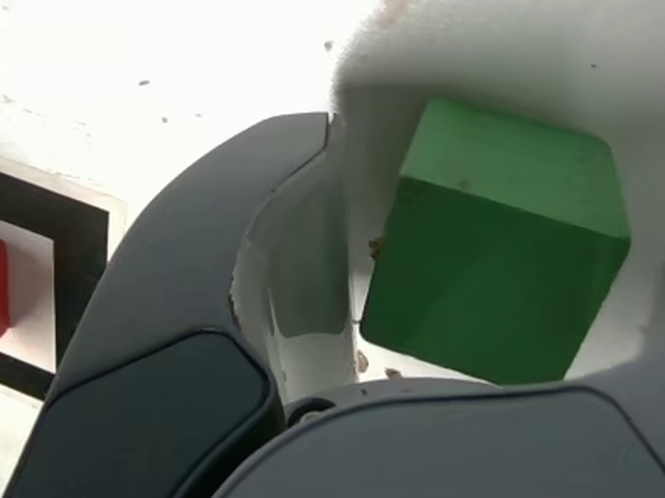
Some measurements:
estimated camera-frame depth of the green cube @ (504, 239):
11 cm.
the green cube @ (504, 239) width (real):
4 cm.
